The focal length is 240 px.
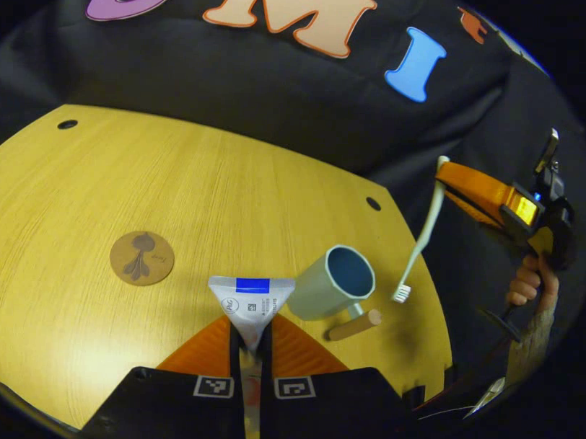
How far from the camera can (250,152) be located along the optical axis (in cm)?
58.2

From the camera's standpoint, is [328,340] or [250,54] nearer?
[328,340]

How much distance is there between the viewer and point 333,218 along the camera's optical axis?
52.6 cm

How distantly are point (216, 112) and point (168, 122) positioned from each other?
0.466ft

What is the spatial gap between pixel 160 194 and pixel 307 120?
46.2 cm

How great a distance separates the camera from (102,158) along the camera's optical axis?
0.32m

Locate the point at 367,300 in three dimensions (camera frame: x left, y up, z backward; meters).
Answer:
(-0.144, -0.169, -0.390)

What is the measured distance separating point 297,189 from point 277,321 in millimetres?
444

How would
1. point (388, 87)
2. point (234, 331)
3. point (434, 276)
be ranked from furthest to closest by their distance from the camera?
point (434, 276)
point (388, 87)
point (234, 331)

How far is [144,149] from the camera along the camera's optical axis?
0.40 meters

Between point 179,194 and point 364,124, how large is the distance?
0.56 m

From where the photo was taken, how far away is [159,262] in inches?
10.11

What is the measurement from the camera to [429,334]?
401 millimetres

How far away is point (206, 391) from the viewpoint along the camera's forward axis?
0.05 metres

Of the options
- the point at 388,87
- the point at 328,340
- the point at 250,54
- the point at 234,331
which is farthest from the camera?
the point at 388,87

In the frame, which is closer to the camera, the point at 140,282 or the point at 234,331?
the point at 234,331

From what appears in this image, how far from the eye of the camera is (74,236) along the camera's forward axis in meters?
0.21

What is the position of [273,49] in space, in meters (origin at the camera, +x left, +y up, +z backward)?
(0.023, 0.473, -0.418)

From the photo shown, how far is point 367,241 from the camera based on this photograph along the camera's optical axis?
0.53 metres

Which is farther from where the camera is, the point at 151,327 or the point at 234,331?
the point at 151,327

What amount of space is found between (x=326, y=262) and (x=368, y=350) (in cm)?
21.7

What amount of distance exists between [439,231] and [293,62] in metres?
0.82

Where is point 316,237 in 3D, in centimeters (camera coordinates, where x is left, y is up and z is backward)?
(-4.6, -4.0, -44.8)
